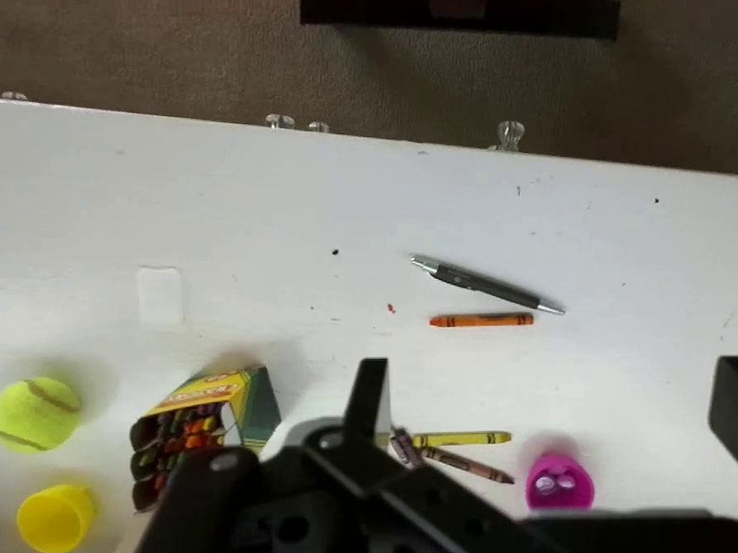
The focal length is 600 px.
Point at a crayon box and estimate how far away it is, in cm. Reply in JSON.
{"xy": [259, 407], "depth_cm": 51.1}
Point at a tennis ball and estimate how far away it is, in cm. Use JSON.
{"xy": [34, 415], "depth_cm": 50.2}
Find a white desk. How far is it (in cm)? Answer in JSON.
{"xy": [649, 271], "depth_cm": 52.3}
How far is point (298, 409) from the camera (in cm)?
55.7
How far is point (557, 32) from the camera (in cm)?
128.2
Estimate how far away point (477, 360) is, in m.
0.543
